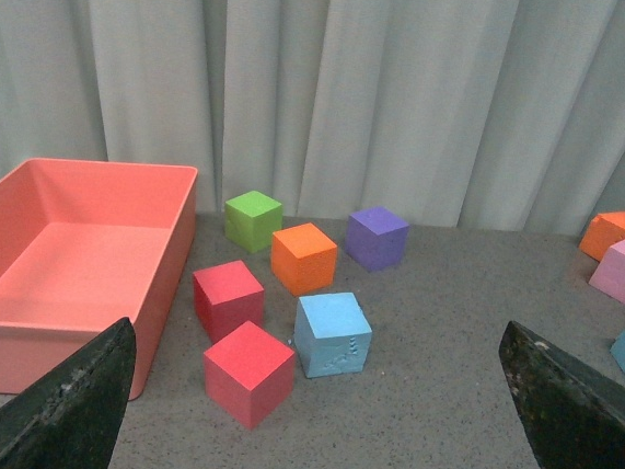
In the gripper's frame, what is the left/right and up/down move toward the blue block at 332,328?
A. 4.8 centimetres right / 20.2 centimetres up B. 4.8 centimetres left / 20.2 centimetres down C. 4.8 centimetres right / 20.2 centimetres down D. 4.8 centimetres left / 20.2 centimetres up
C
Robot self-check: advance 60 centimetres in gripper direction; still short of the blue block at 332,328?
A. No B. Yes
A
